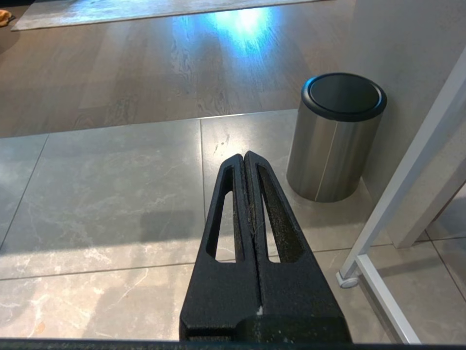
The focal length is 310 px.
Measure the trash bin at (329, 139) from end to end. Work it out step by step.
Real size ≈ 35.3 cm
Opposite edges: (308, 199), (352, 74)
Apparent size = √((352 − 308)² + (199 − 74)²) = 133 px
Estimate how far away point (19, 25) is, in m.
1.831
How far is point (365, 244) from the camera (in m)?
0.590
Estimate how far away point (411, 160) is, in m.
0.421
